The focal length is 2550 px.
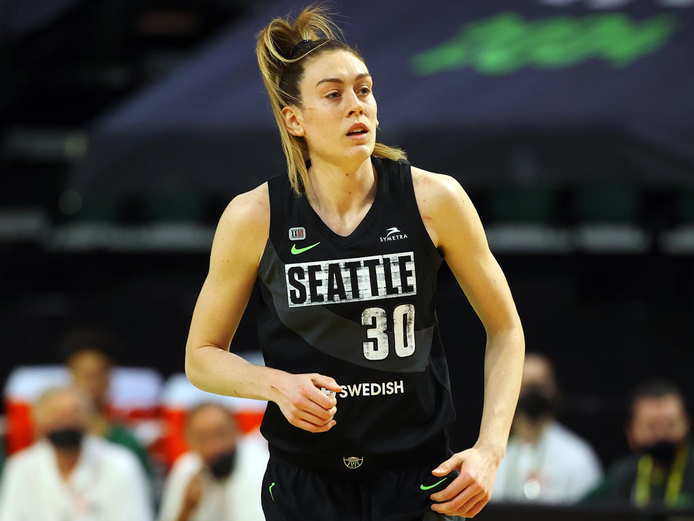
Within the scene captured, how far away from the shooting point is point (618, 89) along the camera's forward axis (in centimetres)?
1418

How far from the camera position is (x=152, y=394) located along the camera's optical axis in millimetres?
15327

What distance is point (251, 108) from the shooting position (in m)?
15.1

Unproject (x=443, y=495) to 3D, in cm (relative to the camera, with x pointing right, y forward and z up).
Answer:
(21, 544, -50)

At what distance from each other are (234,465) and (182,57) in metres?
10.2

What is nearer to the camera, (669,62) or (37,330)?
(669,62)

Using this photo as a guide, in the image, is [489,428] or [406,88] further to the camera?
[406,88]

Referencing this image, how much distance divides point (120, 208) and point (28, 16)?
5.80 feet

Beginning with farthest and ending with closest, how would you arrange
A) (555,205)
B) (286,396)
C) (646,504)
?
(555,205), (646,504), (286,396)

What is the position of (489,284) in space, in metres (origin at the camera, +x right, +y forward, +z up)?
(0.32, 5.81, -0.05)

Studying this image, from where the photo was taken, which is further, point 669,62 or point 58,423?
point 669,62

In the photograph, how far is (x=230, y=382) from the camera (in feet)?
18.6

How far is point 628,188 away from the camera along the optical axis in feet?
55.4

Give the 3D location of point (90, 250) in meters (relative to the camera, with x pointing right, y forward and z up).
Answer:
(-1.98, 19.73, 0.08)

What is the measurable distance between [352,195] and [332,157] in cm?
11

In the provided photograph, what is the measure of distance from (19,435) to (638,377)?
387cm

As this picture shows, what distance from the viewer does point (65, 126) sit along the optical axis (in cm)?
2161

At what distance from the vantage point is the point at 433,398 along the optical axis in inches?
227

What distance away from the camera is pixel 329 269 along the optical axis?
5.65 meters

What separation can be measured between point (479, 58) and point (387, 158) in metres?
9.44

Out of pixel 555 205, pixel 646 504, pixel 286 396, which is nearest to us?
pixel 286 396

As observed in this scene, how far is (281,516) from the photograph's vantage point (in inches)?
225

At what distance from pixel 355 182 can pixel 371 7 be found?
38.0 feet
